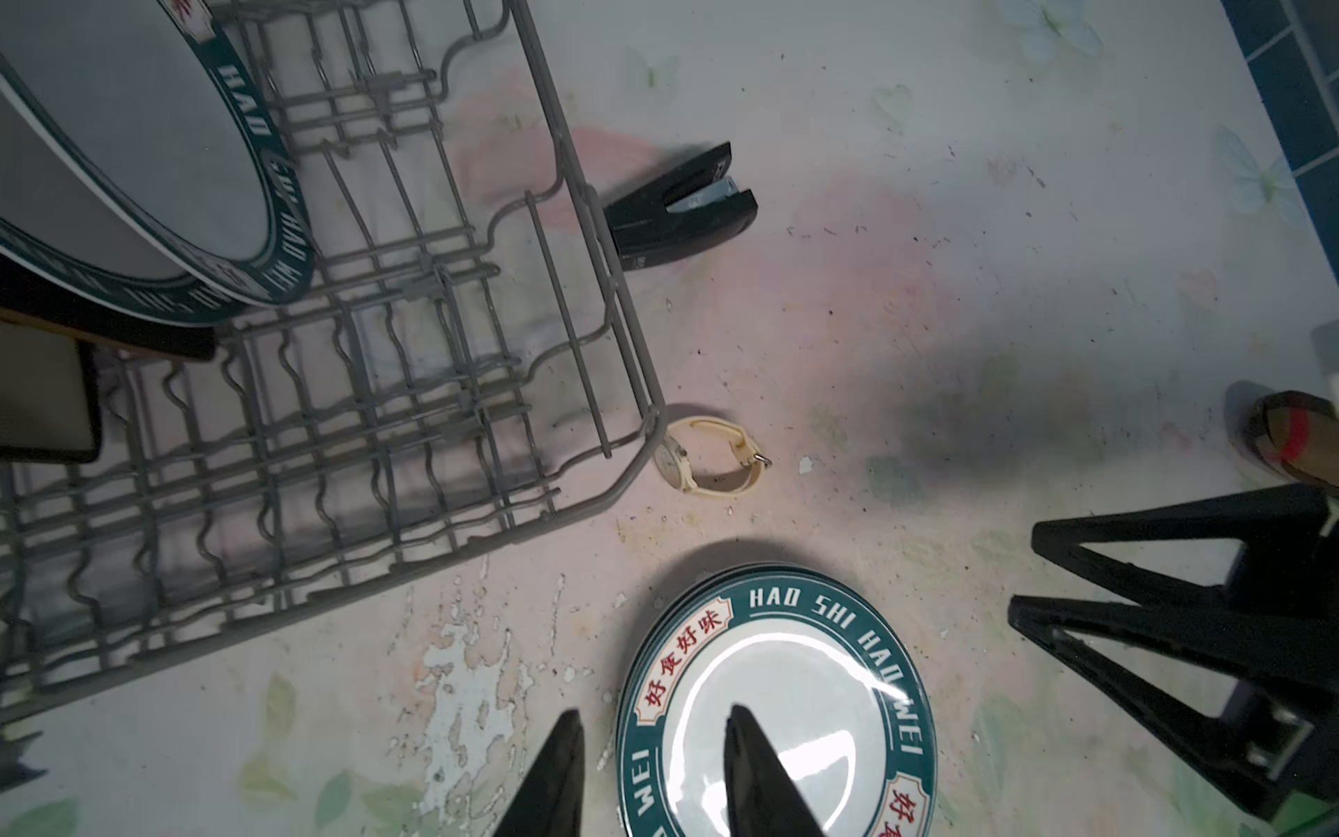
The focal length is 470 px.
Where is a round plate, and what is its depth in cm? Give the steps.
Position in the image: (774, 640)
Edges: (621, 700), (926, 700)
Apparent size = 926 - 621 = 305 px
Actual size ≈ 17.8 cm
Distance = focal length * actual size / apparent size = 470 * 17.8 / 305 = 27.4 cm
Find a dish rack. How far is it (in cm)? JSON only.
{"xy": [388, 425], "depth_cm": 25.7}
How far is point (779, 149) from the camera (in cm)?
33.5
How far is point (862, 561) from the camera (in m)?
0.304
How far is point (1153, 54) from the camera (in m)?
0.416
